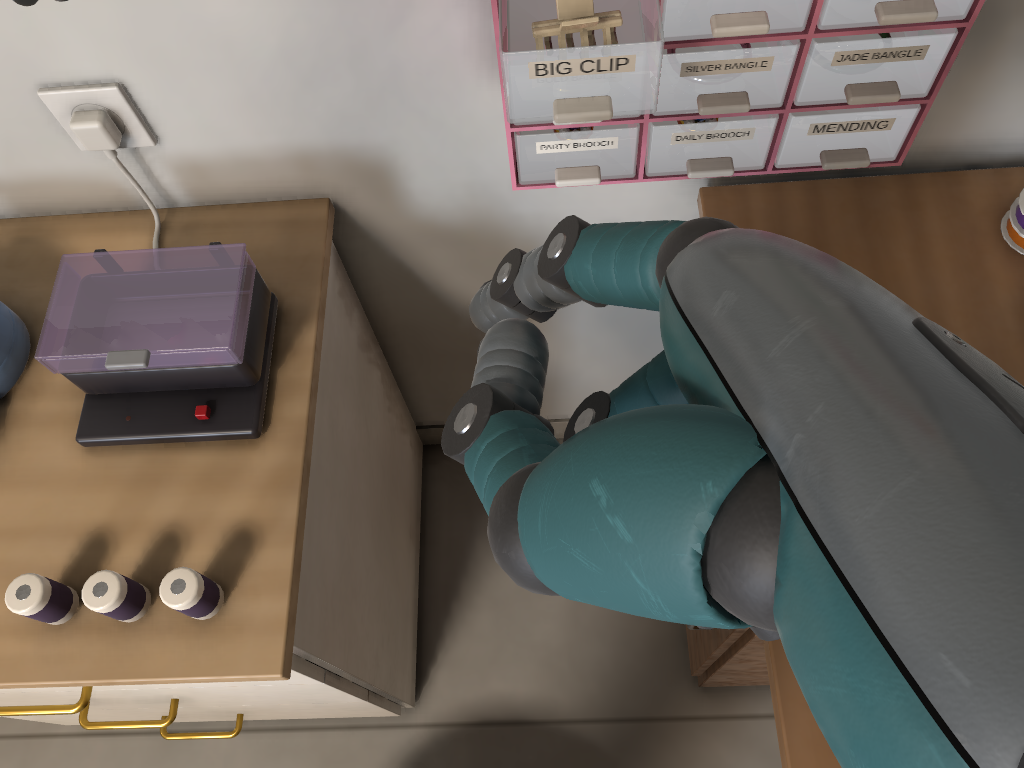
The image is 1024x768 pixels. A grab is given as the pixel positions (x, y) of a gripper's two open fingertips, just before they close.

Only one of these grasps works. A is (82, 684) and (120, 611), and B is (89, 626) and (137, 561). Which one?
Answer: B

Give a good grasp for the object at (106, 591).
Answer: [[101, 627], [135, 568]]

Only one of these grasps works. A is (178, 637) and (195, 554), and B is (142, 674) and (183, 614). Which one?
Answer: A

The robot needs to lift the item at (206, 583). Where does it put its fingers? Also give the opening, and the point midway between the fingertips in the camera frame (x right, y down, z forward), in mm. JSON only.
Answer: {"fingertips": [[175, 624], [211, 566]], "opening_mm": 57, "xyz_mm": [-287, 190, 743]}

